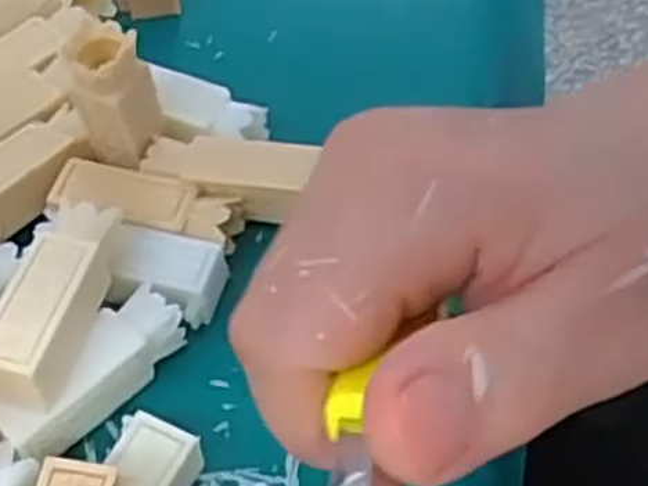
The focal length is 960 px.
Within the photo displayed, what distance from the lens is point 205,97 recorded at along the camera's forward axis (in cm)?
34.1

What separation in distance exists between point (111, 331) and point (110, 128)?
0.073 m

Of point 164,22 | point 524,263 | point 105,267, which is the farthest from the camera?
point 164,22

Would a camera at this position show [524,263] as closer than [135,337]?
Yes

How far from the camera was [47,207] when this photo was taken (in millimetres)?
312

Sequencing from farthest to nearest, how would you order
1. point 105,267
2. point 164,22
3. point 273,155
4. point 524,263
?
point 164,22
point 273,155
point 105,267
point 524,263

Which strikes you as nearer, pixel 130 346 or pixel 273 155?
pixel 130 346

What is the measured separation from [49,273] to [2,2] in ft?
0.470

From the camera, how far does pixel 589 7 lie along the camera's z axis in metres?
1.448

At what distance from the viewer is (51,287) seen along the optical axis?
26.7 centimetres

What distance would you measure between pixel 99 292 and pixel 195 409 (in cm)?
4.6

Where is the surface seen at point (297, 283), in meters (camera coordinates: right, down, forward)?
(-0.005, 0.007, 0.156)

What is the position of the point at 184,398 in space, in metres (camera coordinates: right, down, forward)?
(-0.043, 0.048, 0.291)

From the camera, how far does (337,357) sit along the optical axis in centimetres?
15.4

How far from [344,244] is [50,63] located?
8.82 inches

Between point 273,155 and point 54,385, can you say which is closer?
point 54,385

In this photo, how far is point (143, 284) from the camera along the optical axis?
293 millimetres

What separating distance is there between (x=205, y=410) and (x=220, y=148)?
0.089 m

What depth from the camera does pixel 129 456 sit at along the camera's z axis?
0.261 meters

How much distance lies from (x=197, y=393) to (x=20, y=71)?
5.54 inches

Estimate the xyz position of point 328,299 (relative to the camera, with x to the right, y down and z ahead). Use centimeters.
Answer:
(0.1, 0.9, 15.3)

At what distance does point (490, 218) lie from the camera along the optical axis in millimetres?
158

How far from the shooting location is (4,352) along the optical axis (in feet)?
0.830
